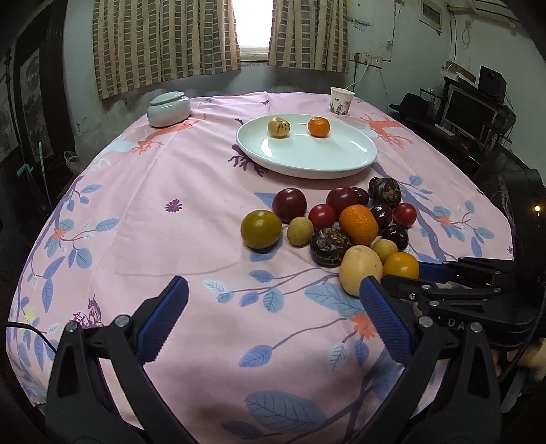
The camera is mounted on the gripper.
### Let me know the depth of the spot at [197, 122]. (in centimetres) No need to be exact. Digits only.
50

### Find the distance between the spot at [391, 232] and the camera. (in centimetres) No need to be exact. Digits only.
20

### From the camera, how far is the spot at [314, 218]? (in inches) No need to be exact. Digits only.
9

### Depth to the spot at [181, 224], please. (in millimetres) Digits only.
236

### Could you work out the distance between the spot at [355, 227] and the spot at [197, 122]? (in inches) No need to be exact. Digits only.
19

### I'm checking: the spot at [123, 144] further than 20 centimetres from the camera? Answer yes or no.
yes

